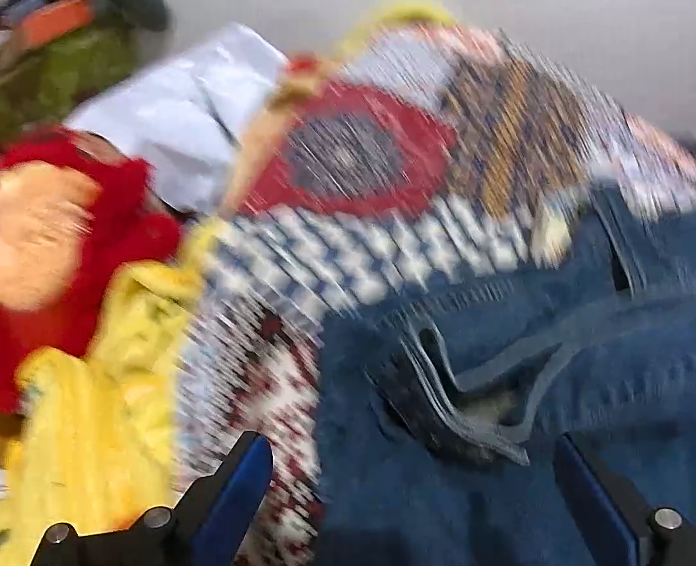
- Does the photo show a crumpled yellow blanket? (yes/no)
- Yes.
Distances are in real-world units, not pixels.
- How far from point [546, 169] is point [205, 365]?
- 37.7 cm.
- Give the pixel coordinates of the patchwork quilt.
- [360, 153]
